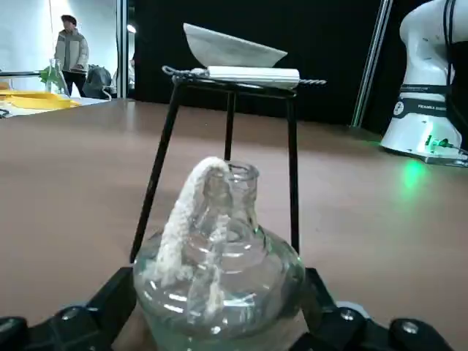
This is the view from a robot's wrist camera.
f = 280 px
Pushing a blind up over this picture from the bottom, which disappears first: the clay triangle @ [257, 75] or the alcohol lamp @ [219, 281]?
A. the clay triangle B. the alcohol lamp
B.
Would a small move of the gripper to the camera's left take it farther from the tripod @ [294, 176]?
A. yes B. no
A.
